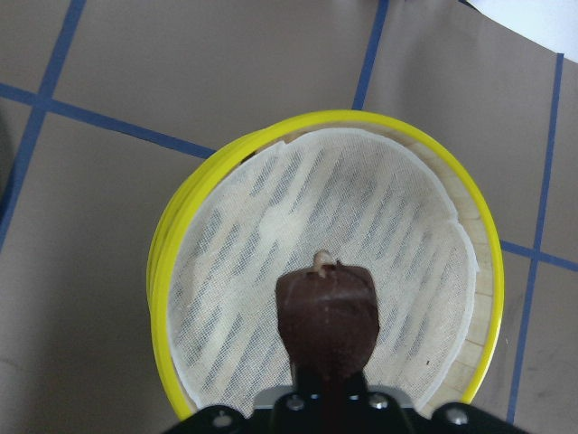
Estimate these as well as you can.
Of the two, the spot at pixel (138,311) and the spot at pixel (293,221), the one nearest the camera is the spot at pixel (293,221).
The depth gap between the spot at pixel (103,14) and the farther spot at pixel (411,26) is 9.0 cm.
The real-world distance between the spot at pixel (245,145) and the spot at pixel (411,26) is approximately 27.6 cm.
